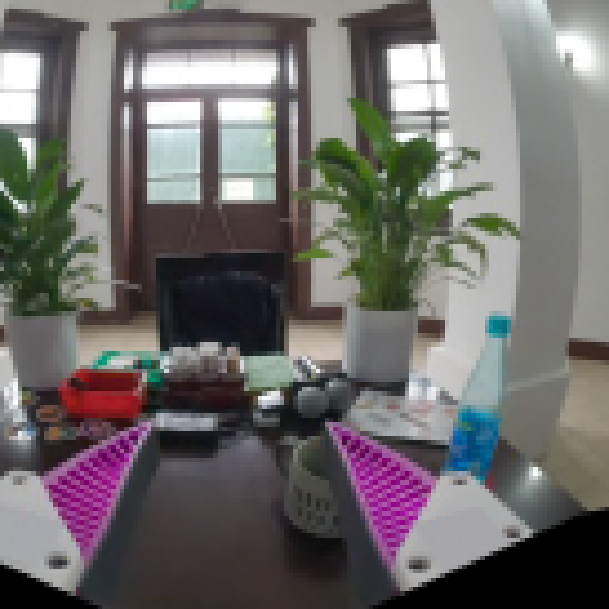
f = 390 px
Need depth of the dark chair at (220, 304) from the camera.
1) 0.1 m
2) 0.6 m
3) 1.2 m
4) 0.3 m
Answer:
3) 1.2 m
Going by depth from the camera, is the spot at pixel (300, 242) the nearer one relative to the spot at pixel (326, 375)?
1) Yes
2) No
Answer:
2) No
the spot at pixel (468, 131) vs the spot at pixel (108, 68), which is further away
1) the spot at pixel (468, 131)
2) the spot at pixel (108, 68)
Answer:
2) the spot at pixel (108, 68)
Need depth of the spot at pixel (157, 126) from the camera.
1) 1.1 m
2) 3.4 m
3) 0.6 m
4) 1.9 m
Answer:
2) 3.4 m
